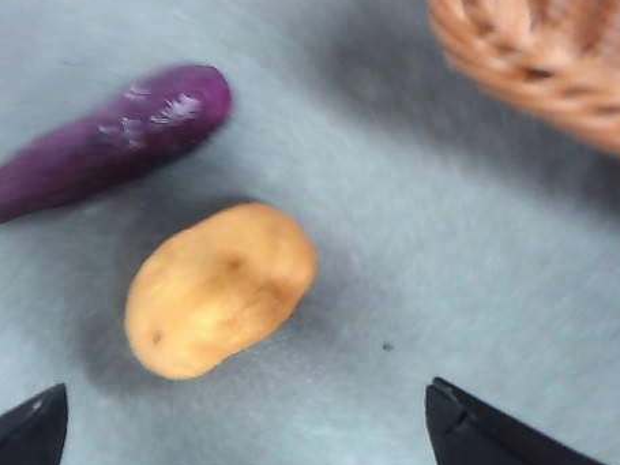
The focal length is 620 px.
**Seen from the wrist camera, if the arm fetches the dark purple eggplant and brings it back to the gripper's starting point, is the trip back a move to the left?**
no

**Sweeping a ruler's edge bottom-to-top across the picture, which object does it meet first, the potato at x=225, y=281 or the dark purple eggplant?**
the potato

**To slide the dark purple eggplant away from the centre of the photo, which side of it should you push on, left or right?**
right

